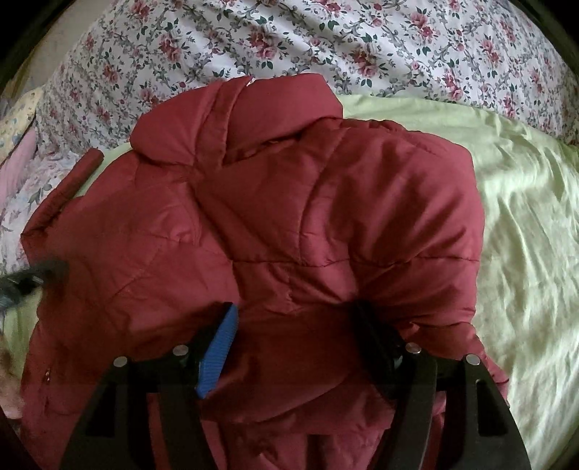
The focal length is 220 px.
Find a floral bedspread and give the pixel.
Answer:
(326,43)

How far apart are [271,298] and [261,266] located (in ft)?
0.057

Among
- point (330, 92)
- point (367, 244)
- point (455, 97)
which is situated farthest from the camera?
point (455, 97)

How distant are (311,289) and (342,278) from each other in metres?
0.016

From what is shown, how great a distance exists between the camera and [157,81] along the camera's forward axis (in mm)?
240

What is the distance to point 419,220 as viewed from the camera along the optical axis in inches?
3.52

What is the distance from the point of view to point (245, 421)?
0.256 ft

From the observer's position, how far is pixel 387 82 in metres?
0.239

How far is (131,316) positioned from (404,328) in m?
0.144

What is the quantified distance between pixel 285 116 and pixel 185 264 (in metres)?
0.156

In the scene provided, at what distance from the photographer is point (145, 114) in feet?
0.686

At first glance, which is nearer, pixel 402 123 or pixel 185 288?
pixel 185 288

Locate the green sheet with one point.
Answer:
[525, 217]

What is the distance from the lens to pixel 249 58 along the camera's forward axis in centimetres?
22.8

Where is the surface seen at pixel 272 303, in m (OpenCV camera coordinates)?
(-0.011, 0.030, 0.115)

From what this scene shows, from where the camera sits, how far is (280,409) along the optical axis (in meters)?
0.081

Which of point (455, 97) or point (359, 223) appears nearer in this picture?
point (359, 223)

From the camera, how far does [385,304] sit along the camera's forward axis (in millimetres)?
98

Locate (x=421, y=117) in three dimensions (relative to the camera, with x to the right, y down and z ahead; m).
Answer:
(0.171, -0.174, 0.226)
